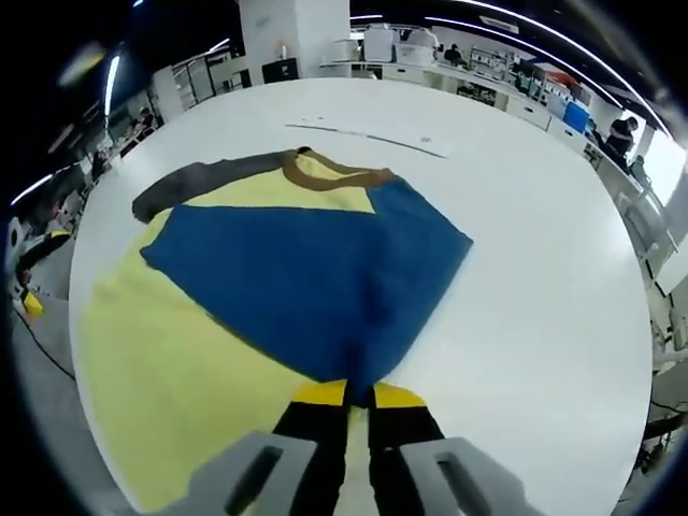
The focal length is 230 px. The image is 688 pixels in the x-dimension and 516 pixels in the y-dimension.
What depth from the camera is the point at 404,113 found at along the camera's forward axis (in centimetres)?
36.2

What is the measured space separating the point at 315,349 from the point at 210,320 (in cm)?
8.4

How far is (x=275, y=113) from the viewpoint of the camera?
1.330ft

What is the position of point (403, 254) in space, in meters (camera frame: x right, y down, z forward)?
(0.035, -0.016, 0.159)

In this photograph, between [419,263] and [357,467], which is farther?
[419,263]

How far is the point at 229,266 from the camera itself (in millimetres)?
160

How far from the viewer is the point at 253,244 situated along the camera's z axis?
0.17m

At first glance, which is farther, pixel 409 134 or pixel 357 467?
pixel 409 134

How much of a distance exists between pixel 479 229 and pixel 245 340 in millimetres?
211

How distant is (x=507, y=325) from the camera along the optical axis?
5.27 inches

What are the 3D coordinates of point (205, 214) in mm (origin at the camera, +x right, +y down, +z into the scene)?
(-160, -66, 199)

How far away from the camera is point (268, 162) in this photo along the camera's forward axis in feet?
0.81

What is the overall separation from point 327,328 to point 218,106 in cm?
108.6

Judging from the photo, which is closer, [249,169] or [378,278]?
[378,278]

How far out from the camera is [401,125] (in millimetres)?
318

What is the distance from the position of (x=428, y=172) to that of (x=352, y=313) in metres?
0.19

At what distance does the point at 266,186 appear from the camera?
21.8 centimetres
